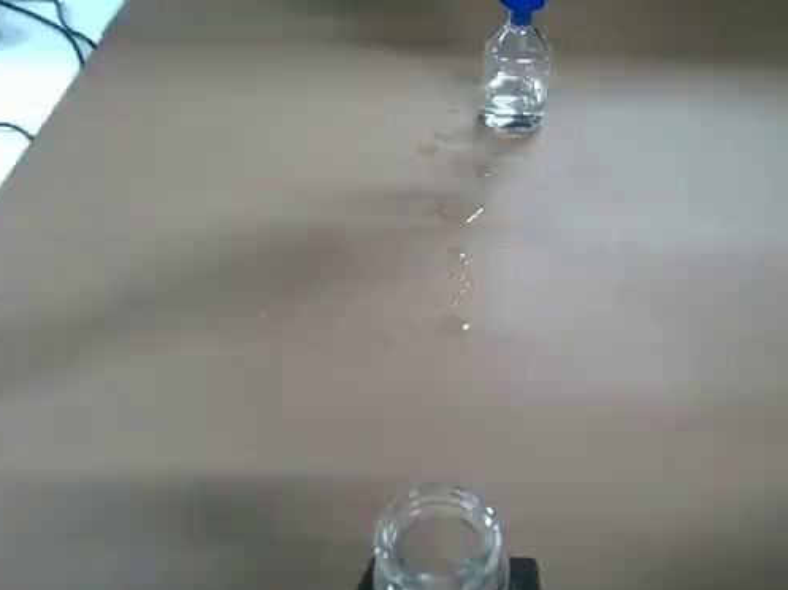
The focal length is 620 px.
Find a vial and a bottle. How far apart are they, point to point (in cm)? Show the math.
Vial: pixel (441, 578), depth ~ 13.2 cm
Bottle: pixel (519, 54), depth ~ 50.3 cm
Gap in the image plane ~ 31.8 cm
Depth gap = 50.3 - 13.2 = 37.1 cm
Straight-line distance = sqrt(gap in the image plane**2 + depth gap**2) = sqrt(31.8**2 + 37.1**2) = 48.9 cm
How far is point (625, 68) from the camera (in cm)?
62.8
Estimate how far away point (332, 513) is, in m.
0.329
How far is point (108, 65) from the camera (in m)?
0.587
